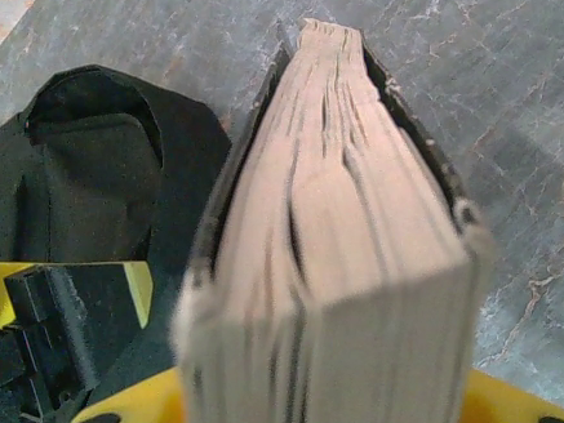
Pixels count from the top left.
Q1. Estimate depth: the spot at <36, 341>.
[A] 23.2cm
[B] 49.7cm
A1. [A] 23.2cm

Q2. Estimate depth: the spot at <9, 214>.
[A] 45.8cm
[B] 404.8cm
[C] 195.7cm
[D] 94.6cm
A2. [A] 45.8cm

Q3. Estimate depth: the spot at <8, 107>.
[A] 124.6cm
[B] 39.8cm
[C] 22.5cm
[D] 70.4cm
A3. [D] 70.4cm

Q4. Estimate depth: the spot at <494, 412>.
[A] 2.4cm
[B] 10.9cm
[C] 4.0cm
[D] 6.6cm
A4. [D] 6.6cm

